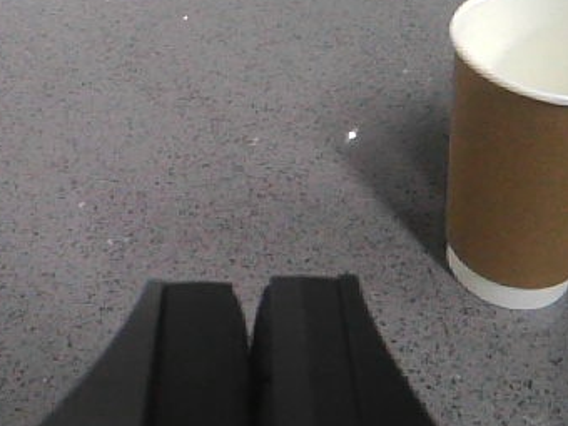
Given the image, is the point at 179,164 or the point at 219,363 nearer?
the point at 219,363

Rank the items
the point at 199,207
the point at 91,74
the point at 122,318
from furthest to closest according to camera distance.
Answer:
the point at 91,74 > the point at 199,207 > the point at 122,318

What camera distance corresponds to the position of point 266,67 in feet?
1.776

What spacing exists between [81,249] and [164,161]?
7.8cm

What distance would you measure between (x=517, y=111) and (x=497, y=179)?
0.130 feet

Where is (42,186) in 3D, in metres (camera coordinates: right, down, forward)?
(-0.134, -0.015, 0.456)

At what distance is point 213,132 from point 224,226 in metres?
0.081

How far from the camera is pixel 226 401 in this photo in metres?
0.096

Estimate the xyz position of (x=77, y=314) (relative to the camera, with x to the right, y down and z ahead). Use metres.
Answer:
(-0.096, 0.047, 0.389)

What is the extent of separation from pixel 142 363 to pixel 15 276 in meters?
0.329

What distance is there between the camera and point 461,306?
1.292 ft

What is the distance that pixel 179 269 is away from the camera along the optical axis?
1.344ft

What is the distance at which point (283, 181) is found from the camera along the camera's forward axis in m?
0.458

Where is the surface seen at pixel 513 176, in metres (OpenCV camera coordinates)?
(0.092, -0.015, 0.337)

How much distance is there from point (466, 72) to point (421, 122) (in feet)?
0.560

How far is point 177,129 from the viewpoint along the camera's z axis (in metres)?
0.493

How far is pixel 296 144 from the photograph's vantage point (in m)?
0.482

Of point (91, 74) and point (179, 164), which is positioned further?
point (91, 74)

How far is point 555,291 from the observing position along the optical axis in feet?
1.272

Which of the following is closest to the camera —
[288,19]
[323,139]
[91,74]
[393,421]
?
[393,421]

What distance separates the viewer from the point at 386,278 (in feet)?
1.332

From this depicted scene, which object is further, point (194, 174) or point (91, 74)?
point (91, 74)

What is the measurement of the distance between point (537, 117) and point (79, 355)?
218 millimetres
